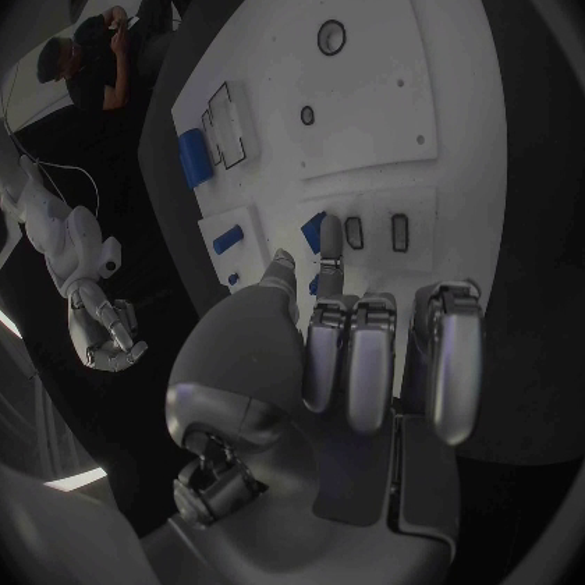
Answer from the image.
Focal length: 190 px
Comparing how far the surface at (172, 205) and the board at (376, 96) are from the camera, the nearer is the board at (376, 96).
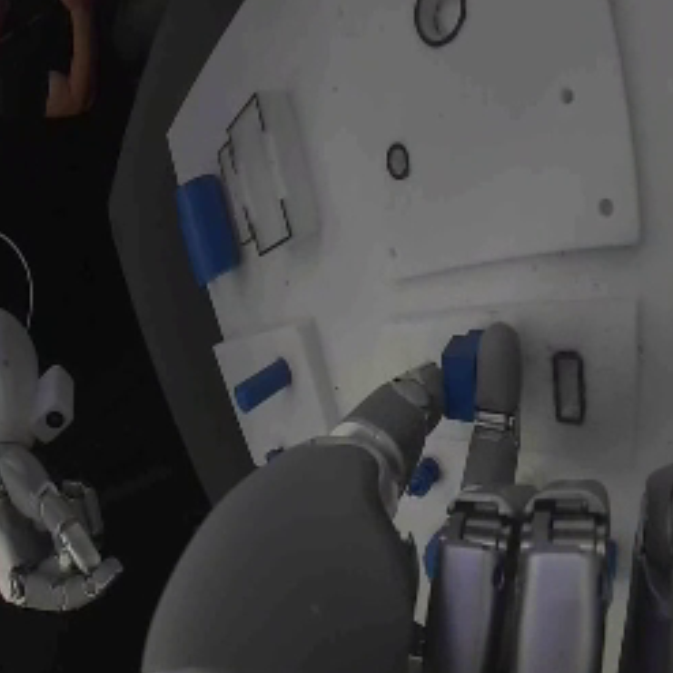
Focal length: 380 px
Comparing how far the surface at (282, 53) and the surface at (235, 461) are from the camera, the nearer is the surface at (282, 53).
